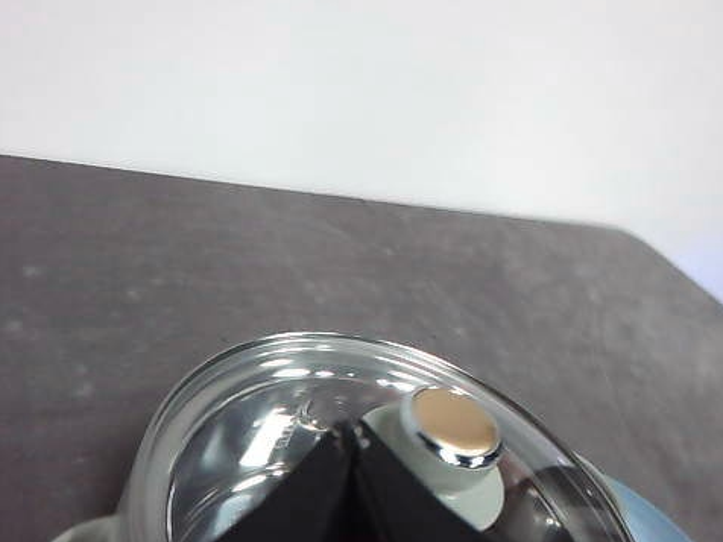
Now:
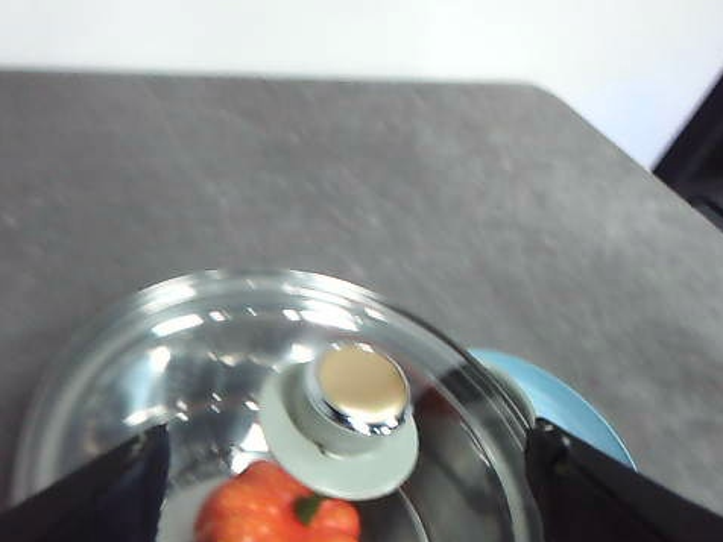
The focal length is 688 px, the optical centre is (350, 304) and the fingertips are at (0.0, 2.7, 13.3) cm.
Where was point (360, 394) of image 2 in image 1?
[451, 430]
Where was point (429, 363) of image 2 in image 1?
[520, 450]
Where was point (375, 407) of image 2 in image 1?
[465, 444]
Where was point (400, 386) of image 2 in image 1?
[491, 430]
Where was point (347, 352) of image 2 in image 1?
[441, 391]
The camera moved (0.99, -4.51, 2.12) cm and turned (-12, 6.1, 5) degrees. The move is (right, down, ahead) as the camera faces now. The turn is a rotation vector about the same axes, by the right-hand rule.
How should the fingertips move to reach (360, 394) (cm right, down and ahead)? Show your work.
Same point in image 1: (451, 430)
Lens distortion: small
Corrected for the turn = (451, 430) rotated by (12, -6.1, -5) degrees = (380, 278)
Parallax in y = 278 - 394 = -116 px
Pixels from centre = 278 - 304 = -26 px
Depth = (focal length · move down - pixels from centre · move ahead) / parallax = (688 · (-4.51) - (-26) · 2.12) / (-116) = (-3102.88 - (-55.12)) / (-116) = -3047.76 / (-116) = 26.3 cm
Right of the camera = (x - centre x) · depth / focal length = (360 - 350) · 26.3 / 688 = 0.4 cm
Down from the camera = (y - centre y) · depth / focal length = (394 - 304) · 26.3 / 688 = 3.4 cm
From the fingertips = (right, down, depth) - fingertips = (0.4, 3.4, 26.3) - (0.0, 2.7, 13.3) = (0.4, 0.7, 13.0) cm
Between the fingers? no
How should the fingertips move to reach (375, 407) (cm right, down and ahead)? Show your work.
Same point in image 1: (465, 444)
Lens distortion: small
Corrected for the turn = (465, 444) rotated by (12, -6.1, -5) degrees = (394, 290)
Parallax in y = 290 - 407 = -117 px
Pixels from centre = 290 - 304 = -14 px
Depth = (focal length · move down - pixels from centre · move ahead) / parallax = (688 · (-4.51) - (-14) · 2.12) / (-117) = (-3102.88 - (-29.68)) / (-117) = -3073.2 / (-117) = 26.3 cm
Right of the camera = (x - centre x) · depth / focal length = (375 - 350) · 26.3 / 688 = 1.0 cm
Down from the camera = (y - centre y) · depth / focal length = (407 - 304) · 26.3 / 688 = 3.9 cm
From the fingertips = (right, down, depth) - fingertips = (1.0, 3.9, 26.3) - (0.0, 2.7, 13.3) = (1.0, 1.2, 13.0) cm
Between the fingers? no
